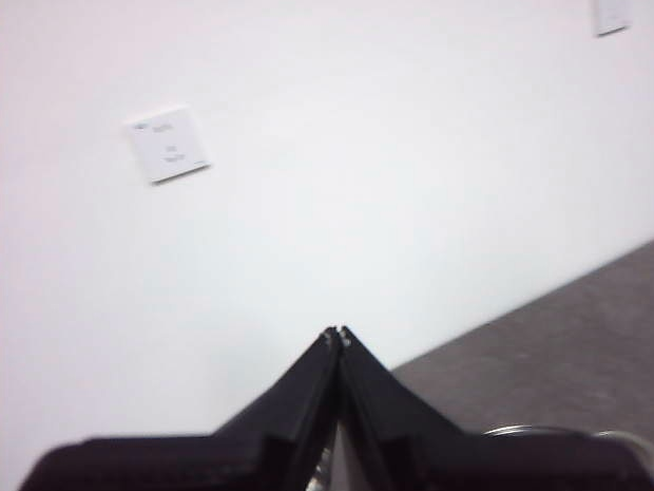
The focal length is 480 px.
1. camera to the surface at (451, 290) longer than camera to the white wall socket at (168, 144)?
Yes.
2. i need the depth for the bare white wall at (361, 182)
Roughly 80.3 centimetres.
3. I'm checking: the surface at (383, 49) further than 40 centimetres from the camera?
Yes.
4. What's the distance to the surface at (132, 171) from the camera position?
Roughly 68.7 centimetres.
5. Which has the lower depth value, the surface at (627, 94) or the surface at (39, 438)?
The surface at (39, 438).
